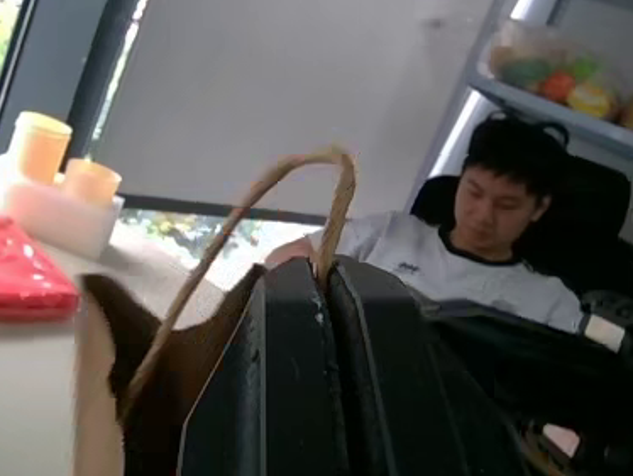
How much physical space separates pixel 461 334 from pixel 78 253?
1.912 feet

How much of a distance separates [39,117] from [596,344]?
2.138ft

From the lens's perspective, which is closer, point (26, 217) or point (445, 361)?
point (445, 361)

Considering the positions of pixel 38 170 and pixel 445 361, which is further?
pixel 38 170

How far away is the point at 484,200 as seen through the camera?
3.903ft

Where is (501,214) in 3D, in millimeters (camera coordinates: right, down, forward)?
(318, -41, 1193)

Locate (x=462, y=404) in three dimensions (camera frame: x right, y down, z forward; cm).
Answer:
(1.5, 1.7, 6.9)

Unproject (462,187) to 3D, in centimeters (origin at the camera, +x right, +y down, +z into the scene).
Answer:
(25.9, -9.1, 122.7)

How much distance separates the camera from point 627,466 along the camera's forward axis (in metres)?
0.219

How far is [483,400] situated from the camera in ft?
0.230

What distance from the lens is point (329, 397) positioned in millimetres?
65

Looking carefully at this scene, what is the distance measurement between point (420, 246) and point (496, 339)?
107.1 cm

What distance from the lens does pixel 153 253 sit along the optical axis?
81.6 cm

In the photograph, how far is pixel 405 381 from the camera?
67 mm

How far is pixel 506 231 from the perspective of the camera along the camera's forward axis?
4.005 ft

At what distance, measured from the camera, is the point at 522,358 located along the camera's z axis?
209 mm

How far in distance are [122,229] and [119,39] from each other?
1.212 feet

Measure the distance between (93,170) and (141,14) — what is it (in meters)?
0.426

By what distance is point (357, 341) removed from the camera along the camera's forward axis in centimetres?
7.3

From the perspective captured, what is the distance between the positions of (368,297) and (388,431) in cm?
2.0
